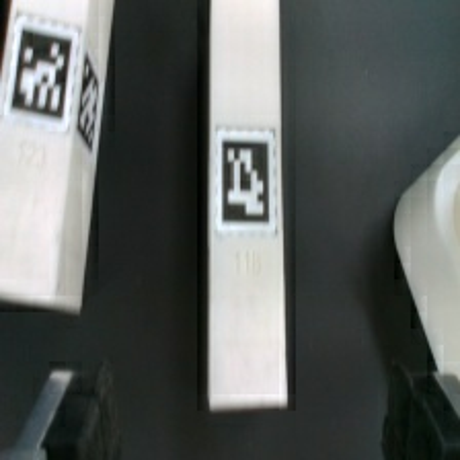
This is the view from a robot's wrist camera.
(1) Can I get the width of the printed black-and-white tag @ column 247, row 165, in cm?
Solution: 2.3 cm or so.
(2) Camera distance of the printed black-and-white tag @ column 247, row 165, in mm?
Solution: The depth is 135 mm.
